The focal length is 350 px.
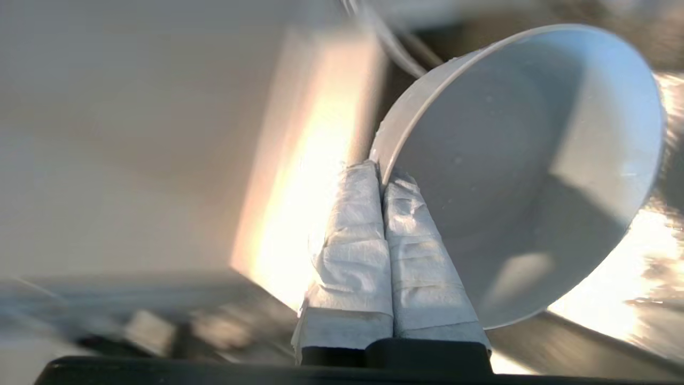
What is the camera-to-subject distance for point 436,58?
572 millimetres
